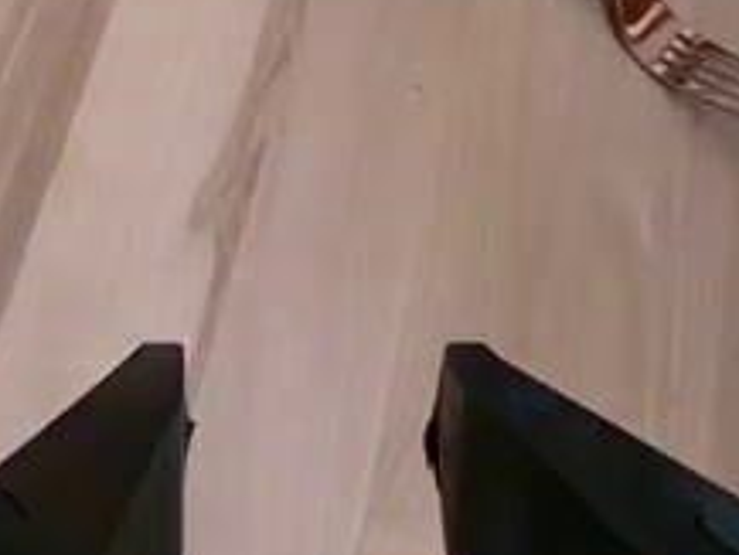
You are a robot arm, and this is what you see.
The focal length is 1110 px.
1. Is it the case that the spot at pixel [577, 318] is closer to the camera than the spot at pixel [321, 468]?
No.
2. which is deeper the spot at pixel [682, 66] or the spot at pixel [406, 127]
Given the spot at pixel [682, 66] and the spot at pixel [406, 127], the farther one from the lens is the spot at pixel [682, 66].
3. Give the depth of the spot at pixel [124, 342] relative to the camera.
The range from the camera to the spot at pixel [124, 342] is 24.4 centimeters.
4. Is the spot at pixel [195, 240] in excess of 40 centimeters from the lens?
No.
5. From this vantage point, how far off is the spot at pixel [66, 154]?
The estimated depth of the spot at pixel [66, 154] from the camera is 24.8 centimeters.
6. Not the pixel distance, the real one: how far is the spot at pixel [66, 154] from the spot at pixel [577, 318]?
The direct distance between the spot at pixel [66, 154] and the spot at pixel [577, 318] works out to 13.9 centimeters.
7. Estimate the distance that separates the spot at pixel [195, 240] and the spot at pixel [321, 468].
The distance of the spot at pixel [195, 240] from the spot at pixel [321, 468] is about 6.0 centimeters.
